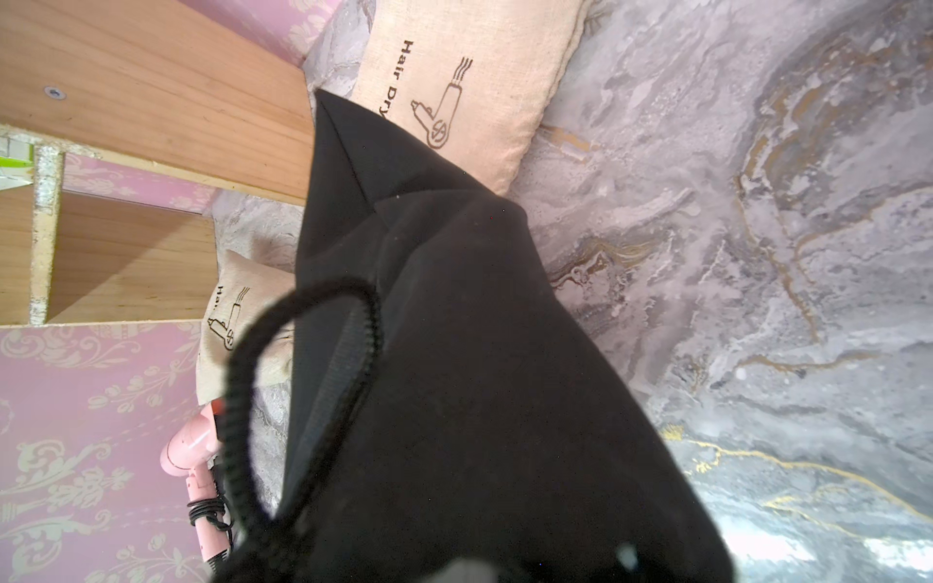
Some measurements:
For the hand to aim right at the beige pouch located at [461, 67], up or down according to its camera?
(A) down
(B) up
(B) up
Would moving the gripper 20 centimetres in its pointing direction leave it still before the beige pouch located at [461, 67]?
(A) Yes
(B) No
(A) Yes
